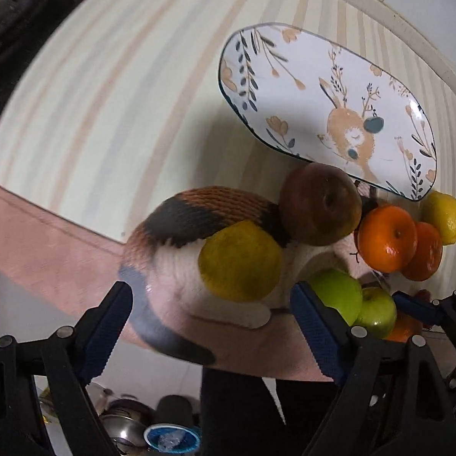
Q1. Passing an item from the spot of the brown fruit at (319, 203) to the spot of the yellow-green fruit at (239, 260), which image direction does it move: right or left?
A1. left

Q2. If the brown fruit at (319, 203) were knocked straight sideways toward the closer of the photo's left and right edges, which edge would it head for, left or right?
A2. right

